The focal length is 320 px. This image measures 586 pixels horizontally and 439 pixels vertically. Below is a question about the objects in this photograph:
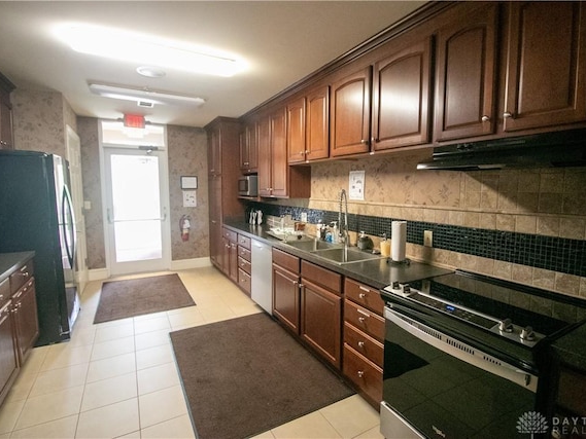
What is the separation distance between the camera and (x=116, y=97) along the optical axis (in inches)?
132

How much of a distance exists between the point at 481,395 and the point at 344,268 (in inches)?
41.4

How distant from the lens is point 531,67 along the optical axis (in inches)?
53.7

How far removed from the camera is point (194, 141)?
5594 millimetres

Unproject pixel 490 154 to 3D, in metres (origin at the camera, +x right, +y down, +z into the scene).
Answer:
(0.94, -0.31, 1.48)

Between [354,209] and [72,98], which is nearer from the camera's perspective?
[354,209]

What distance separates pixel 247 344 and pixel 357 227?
1.48 meters

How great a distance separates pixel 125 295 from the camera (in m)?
4.28

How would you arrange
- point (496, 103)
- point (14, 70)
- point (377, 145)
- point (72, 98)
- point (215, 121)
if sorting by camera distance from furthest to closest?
point (215, 121), point (72, 98), point (14, 70), point (377, 145), point (496, 103)

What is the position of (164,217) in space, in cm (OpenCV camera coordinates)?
(-220, -4, 551)

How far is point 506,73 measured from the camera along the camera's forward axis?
146cm

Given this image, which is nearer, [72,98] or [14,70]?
[14,70]

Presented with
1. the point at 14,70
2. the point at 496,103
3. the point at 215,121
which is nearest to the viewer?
the point at 496,103

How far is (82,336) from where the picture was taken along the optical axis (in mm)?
3125

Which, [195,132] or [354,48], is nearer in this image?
[354,48]

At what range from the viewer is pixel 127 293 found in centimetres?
436

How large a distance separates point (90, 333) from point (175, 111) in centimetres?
284

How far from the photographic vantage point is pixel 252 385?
2339 mm

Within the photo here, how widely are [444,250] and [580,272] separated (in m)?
0.75

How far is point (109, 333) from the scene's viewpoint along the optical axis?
3.19 metres

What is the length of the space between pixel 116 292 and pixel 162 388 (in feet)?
8.33

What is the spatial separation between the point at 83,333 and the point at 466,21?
3.98 meters

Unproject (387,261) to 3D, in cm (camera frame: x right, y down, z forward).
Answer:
(71, 32, 236)
